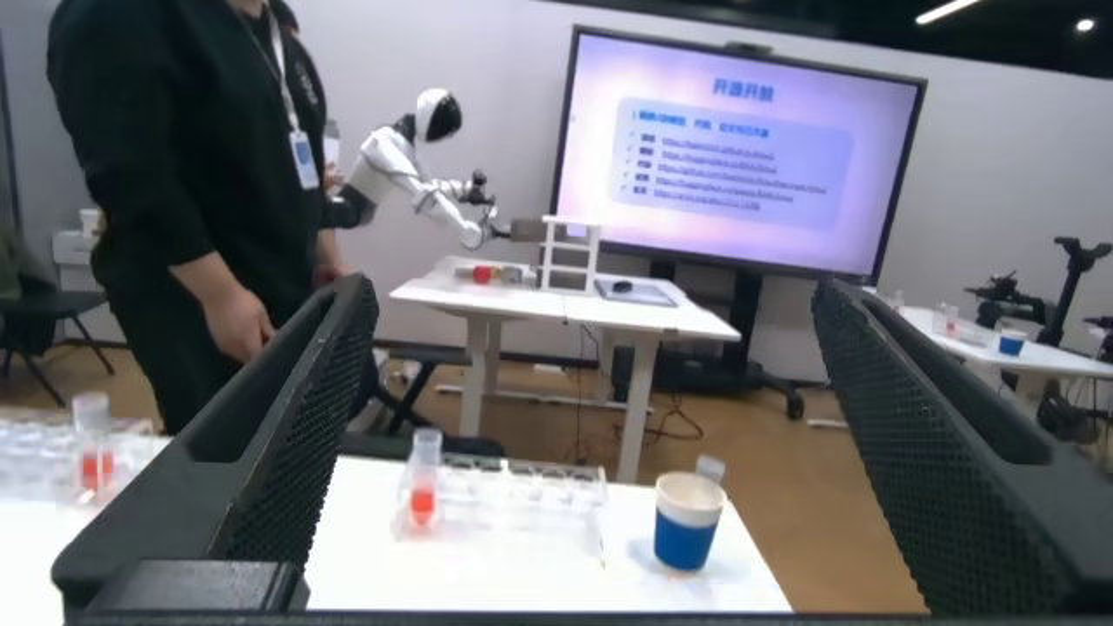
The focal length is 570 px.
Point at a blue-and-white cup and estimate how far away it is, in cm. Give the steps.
Position in the image: (689, 494)
Edges: (688, 569), (691, 474)
Apparent size = √((691 - 688)² + (569 - 474)²) = 95 px
True size ≈ 10.4 cm
Depth = focal length × true size / apparent size = 570 × 10.4 / 95 = 62.4 cm
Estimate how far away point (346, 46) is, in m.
3.059
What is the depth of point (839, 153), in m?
3.007
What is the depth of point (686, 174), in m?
3.062
